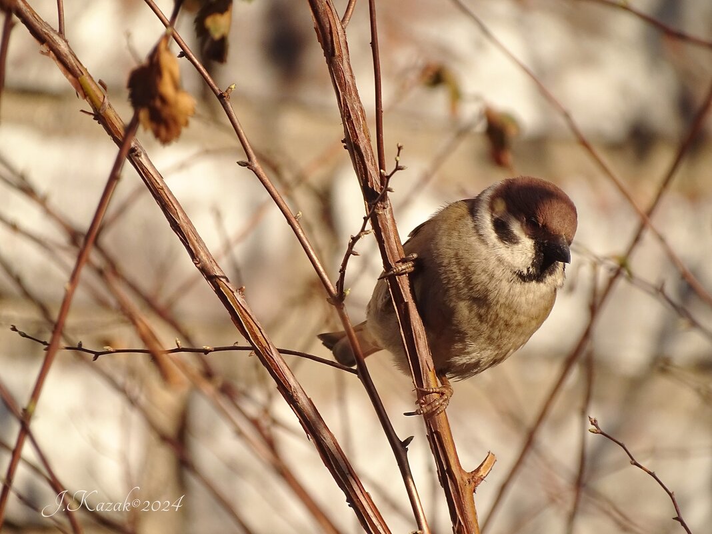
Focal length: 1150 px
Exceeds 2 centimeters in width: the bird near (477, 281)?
Yes
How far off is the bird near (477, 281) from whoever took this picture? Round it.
About 37 centimeters
